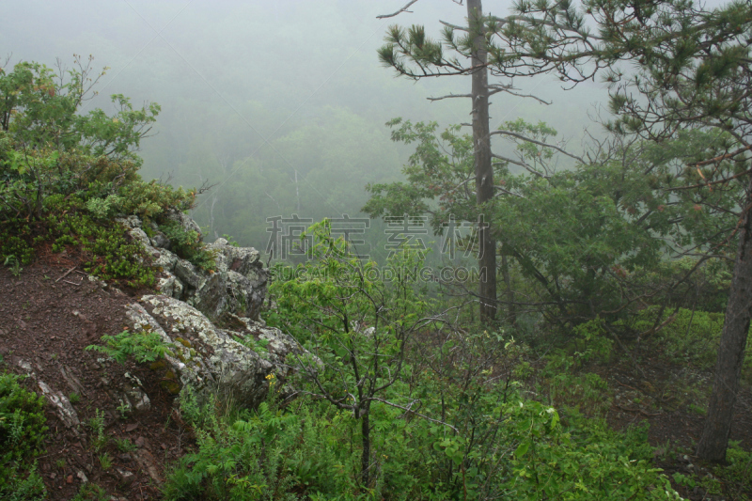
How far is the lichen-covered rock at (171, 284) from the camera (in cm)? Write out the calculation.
Endpoints: (158, 281), (183, 290)
True span ≈ 30.0 cm
Span in the image = √((183 - 158)² + (290 - 281)²) = 27 px
Focal length ≈ 390 px
Depth = focal length · true span / span in the image = 390 · 30.0 / 27 = 433.3 cm
